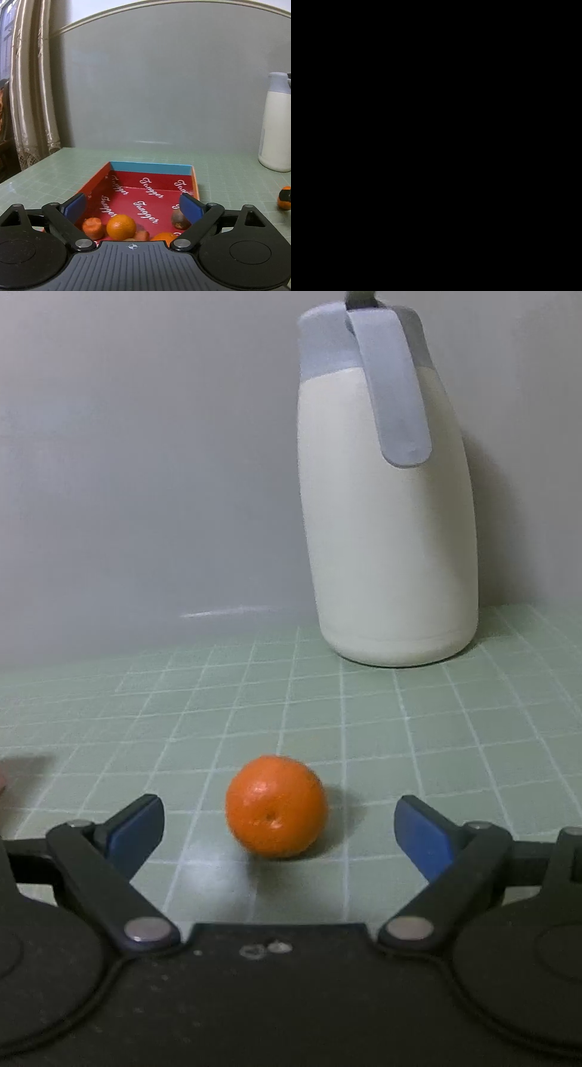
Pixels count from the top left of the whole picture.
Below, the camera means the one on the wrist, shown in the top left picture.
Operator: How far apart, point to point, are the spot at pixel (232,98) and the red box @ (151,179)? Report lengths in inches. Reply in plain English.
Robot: Just about 14.3 inches.
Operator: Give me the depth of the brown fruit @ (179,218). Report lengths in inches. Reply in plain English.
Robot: Roughly 8.5 inches.
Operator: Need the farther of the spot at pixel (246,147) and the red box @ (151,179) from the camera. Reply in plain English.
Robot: That would be the spot at pixel (246,147).
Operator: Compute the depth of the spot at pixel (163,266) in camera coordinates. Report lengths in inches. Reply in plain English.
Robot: 1.8 inches from the camera.
